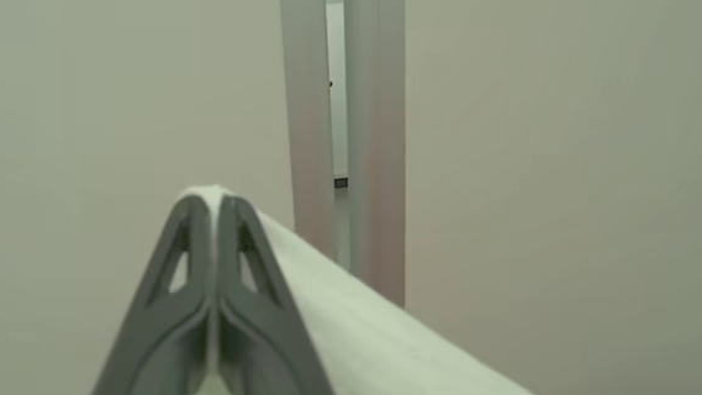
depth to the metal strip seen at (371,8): 403 mm
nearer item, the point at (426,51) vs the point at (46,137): The point at (46,137)
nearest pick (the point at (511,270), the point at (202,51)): The point at (202,51)
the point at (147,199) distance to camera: 370 mm
